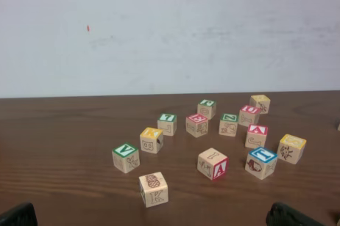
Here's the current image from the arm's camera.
I'd like the distance from the camera to the plain-topped cube at x=153, y=188. (in cm)
About 29.4 centimeters.
how wide would u say the plain-topped cube at x=153, y=188 is
(in cm)
About 3.3 centimeters.
